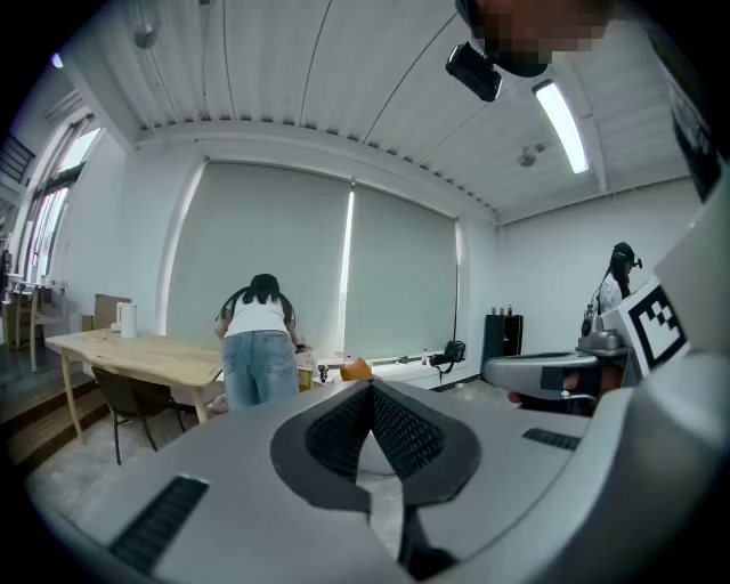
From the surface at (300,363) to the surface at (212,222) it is one hundred fifty-eight centimetres.
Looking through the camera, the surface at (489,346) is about two hundred eighteen centimetres away.
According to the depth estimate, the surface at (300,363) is one hundred forty-one centimetres from the camera.
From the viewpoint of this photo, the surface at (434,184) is one hundred ninety-five centimetres away.
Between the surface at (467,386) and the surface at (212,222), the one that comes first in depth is the surface at (212,222).
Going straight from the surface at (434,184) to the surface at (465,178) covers fifty centimetres.
